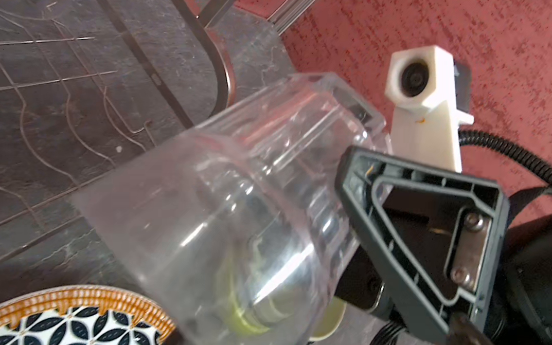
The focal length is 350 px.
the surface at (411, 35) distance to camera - 65.9cm
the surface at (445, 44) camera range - 62.3cm
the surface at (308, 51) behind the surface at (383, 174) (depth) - 69.4cm
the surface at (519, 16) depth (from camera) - 54.3cm
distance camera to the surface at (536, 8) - 52.6cm
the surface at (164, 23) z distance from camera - 52.3cm
